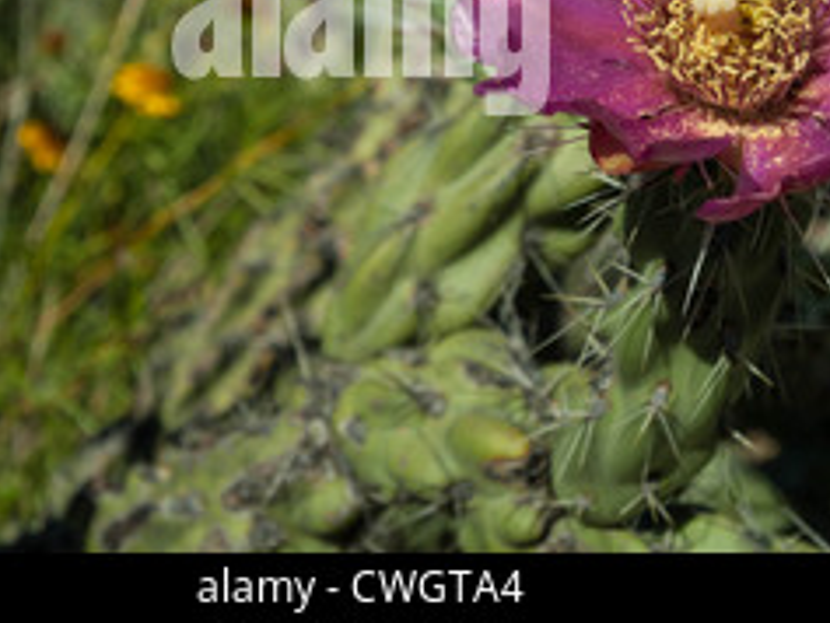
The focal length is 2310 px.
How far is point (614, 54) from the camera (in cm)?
25.0
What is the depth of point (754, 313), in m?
0.255
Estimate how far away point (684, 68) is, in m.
0.246
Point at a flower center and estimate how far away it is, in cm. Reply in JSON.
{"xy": [730, 15], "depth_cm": 24.2}
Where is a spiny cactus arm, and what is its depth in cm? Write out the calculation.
Location: (663, 358)
Edges: (586, 519), (730, 225)
Span in pixels = √((730 - 586)² + (519 - 225)²) = 327 px
True span ≈ 3.7 cm
Depth = focal length · true span / span in pixels = 2310 · 3.7 / 327 = 26.1 cm
